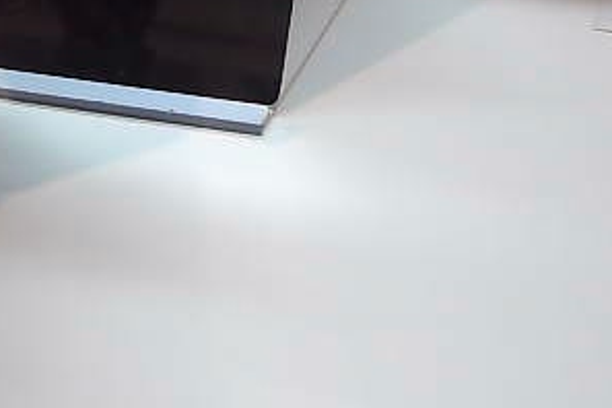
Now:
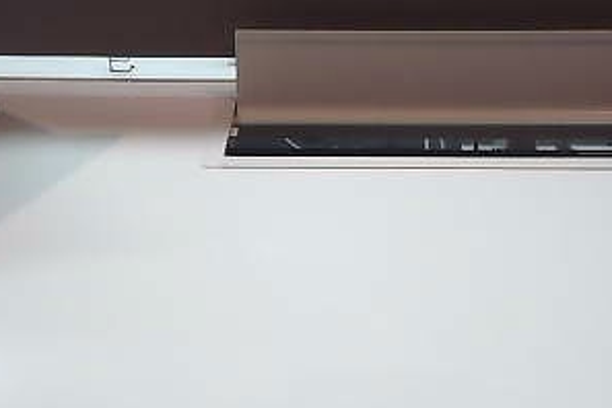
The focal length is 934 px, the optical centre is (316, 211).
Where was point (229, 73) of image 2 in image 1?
out of view
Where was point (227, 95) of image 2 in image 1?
out of view
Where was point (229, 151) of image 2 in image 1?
out of view
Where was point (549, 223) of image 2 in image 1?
out of view
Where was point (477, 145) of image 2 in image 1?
out of view
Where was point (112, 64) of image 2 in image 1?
out of view
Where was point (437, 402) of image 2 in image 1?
out of view
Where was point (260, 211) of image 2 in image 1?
out of view
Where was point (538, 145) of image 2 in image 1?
out of view
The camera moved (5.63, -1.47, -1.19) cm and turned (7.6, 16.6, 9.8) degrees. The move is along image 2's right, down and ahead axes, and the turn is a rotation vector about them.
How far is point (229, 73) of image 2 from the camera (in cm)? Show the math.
Match in image 1: out of view, so can't triangulate
Depth ≈ 71.9 cm
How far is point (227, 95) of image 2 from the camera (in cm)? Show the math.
Match in image 1: out of view, so can't triangulate
Depth ≈ 70.3 cm
